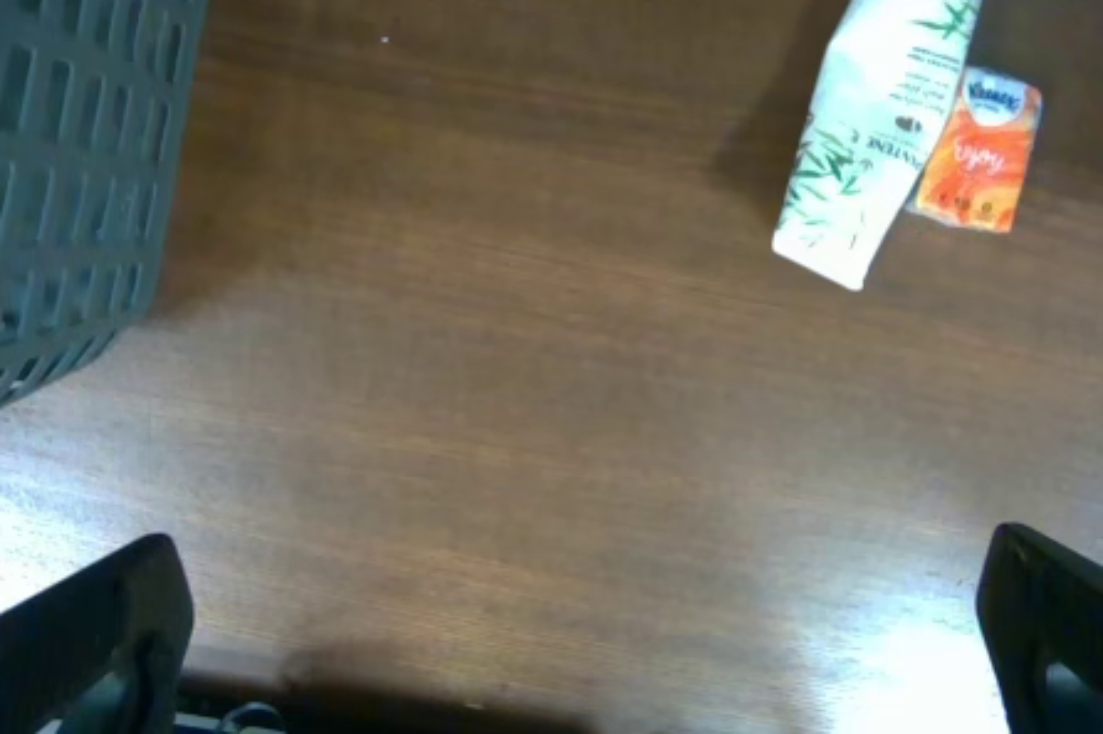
- Teleop here, how wide is the orange box located at (x=970, y=186) so I can set the jaws? (in cm) Round it.
- About 5 centimeters.
- How long would the orange box located at (x=970, y=186) be if I held it up to a ruler? (in cm) Round it.
- I'd say 8 centimeters.
- Camera-to-tube located at (x=903, y=33) range? (in cm) Round it.
- That's 39 centimeters.
